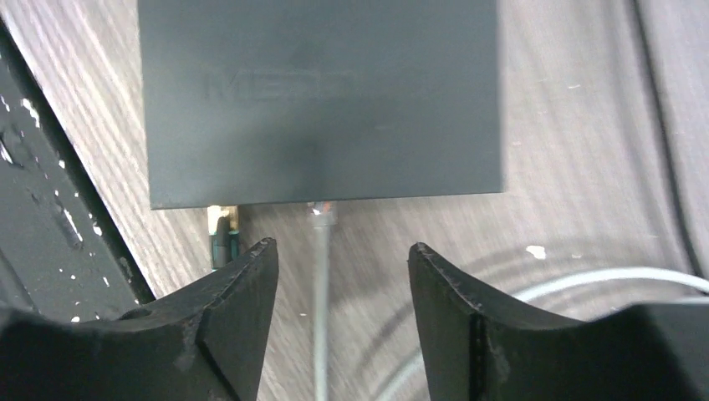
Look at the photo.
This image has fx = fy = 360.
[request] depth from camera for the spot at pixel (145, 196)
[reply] 166 mm
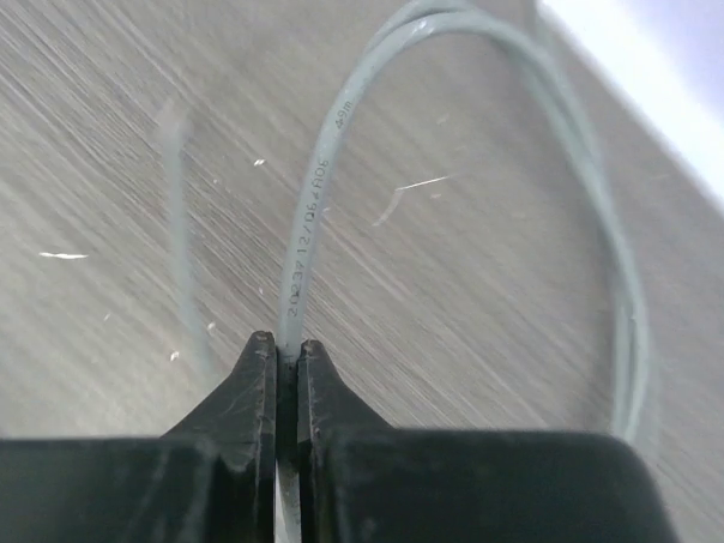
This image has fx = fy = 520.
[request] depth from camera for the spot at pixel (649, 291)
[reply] 374 mm
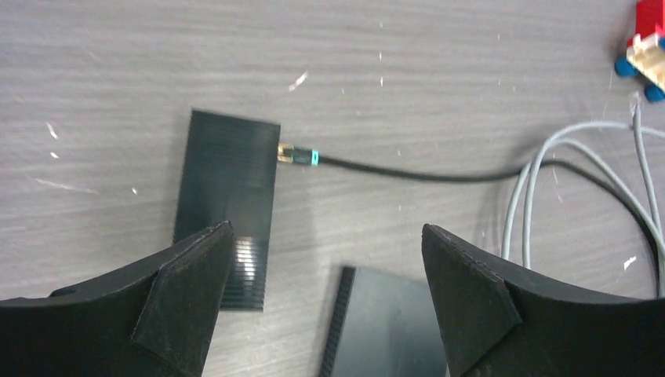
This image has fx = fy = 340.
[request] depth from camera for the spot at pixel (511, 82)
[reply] 387 mm
